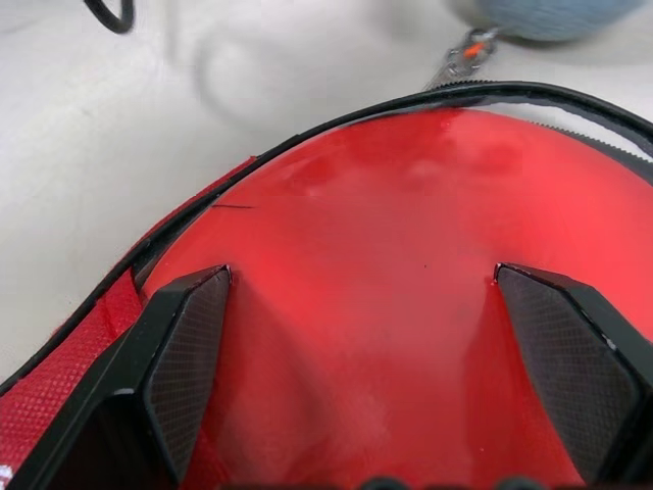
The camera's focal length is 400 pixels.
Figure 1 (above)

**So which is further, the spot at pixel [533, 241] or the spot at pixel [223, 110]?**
The spot at pixel [223, 110]

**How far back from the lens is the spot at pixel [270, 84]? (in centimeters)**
17 cm

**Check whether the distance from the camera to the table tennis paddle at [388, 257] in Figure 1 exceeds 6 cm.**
Yep

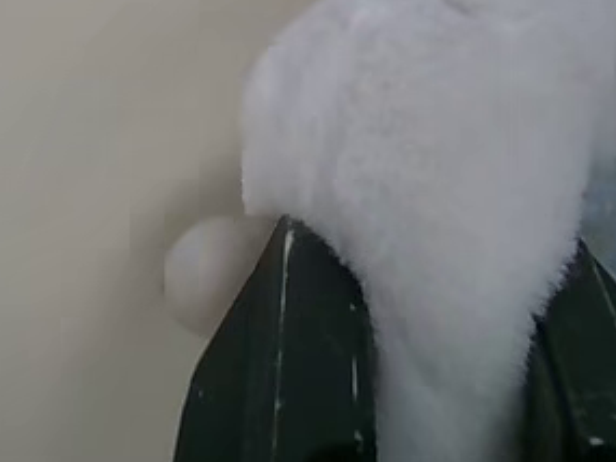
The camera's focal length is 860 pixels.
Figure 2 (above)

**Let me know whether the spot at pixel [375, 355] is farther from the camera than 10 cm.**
Nope

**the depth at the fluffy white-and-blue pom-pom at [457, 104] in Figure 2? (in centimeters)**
7 cm

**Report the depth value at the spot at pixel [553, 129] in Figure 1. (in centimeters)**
12 cm

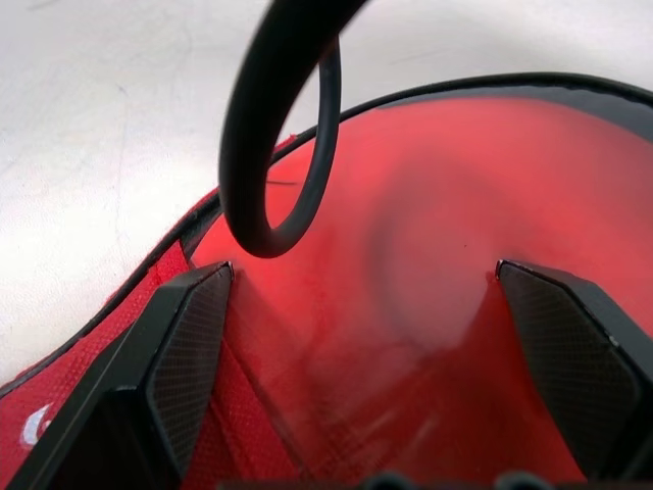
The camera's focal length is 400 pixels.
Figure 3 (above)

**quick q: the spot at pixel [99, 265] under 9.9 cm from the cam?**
Nope

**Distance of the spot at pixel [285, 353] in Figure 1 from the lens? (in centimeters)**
10 cm

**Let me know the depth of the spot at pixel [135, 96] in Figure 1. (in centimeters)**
17 cm

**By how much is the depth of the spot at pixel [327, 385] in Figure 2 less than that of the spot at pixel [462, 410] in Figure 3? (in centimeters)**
2 cm

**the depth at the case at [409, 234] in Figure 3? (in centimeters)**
11 cm

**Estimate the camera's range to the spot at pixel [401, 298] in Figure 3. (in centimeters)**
10 cm

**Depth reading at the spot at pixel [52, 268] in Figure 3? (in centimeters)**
13 cm

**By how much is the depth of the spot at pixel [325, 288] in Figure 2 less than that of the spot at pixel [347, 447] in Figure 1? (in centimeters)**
2 cm

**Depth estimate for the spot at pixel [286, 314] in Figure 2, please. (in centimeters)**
7 cm

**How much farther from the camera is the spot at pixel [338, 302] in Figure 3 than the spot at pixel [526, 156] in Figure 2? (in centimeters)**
3 cm

